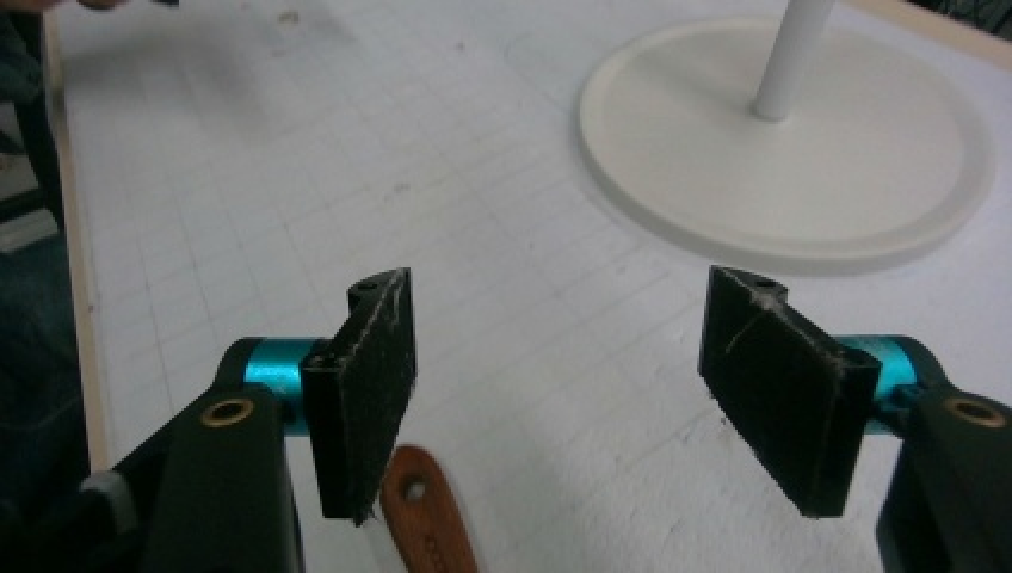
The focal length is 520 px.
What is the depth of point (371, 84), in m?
0.348
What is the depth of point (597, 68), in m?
0.319
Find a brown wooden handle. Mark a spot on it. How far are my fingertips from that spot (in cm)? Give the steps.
Where the fingertips would meet: pixel (547, 315), depth ≈ 11.2 cm
Brown wooden handle: pixel (416, 495), depth ≈ 17.8 cm
Ahead = object depth - fingertip depth = 17.8 - 11.2 = 6.6 cm
Right of the fingertips ≈ -4.0 cm
Down from the fingertips ≈ 6.6 cm
Total distance = sqrt(ahead^2 + right^2 + down^2) = sqrt(6.6^2 + (-4.0)^2 + 6.6^2) = 10.2 cm
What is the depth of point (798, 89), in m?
0.265
